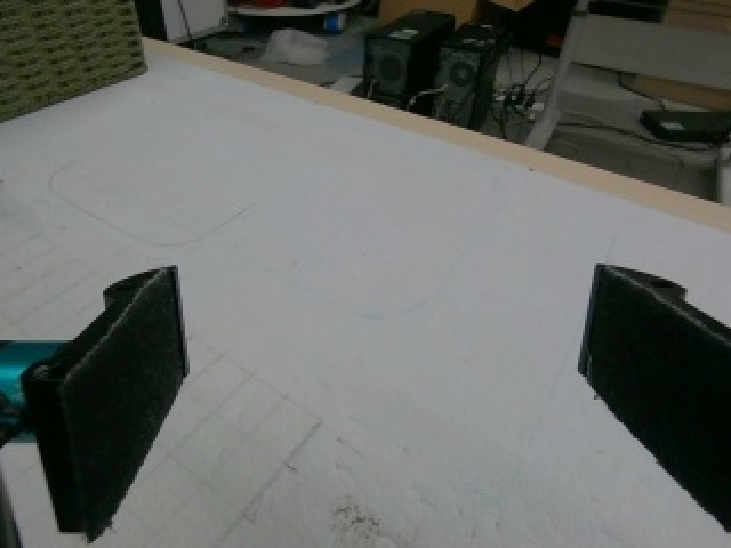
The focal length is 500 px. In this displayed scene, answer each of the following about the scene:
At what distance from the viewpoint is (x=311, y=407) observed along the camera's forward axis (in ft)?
0.69

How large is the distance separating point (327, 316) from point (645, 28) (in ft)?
5.71

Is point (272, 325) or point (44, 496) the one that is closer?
point (44, 496)

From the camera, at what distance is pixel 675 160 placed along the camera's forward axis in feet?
5.90

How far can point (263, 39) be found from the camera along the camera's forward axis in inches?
104.77

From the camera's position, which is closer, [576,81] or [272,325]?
[272,325]

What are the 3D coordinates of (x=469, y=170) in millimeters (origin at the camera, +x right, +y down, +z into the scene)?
(76, -77, 373)

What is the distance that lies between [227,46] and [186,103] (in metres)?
2.43

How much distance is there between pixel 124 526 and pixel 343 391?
0.10 metres

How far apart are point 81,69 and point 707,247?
0.51 m

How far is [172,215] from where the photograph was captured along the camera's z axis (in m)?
0.31

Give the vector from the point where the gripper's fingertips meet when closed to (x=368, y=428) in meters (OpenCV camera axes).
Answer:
(0.000, 0.057, 0.093)

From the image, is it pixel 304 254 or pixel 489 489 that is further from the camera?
pixel 304 254

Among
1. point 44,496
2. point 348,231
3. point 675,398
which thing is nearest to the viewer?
point 675,398

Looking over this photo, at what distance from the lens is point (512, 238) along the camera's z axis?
31.1 cm

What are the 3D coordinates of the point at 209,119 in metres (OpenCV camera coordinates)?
(-0.135, -0.132, 0.417)

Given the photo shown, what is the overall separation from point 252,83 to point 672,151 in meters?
1.84

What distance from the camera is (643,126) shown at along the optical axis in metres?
1.99

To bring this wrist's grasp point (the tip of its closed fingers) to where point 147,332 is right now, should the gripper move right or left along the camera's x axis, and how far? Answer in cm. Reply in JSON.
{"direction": "left", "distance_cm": 3.8}

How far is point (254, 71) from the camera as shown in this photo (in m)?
0.55

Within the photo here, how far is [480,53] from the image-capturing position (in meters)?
1.59

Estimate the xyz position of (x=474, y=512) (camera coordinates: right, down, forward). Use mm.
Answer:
(39, 87, 184)

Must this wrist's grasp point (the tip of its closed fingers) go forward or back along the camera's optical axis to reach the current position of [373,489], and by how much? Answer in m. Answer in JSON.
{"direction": "forward", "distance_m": 0.074}

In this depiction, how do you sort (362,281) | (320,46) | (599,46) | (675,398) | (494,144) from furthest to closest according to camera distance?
(320,46), (599,46), (494,144), (362,281), (675,398)

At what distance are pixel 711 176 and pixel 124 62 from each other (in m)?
1.86

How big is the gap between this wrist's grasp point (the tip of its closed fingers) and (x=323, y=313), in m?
0.14

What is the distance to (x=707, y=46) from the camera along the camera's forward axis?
1.52 metres
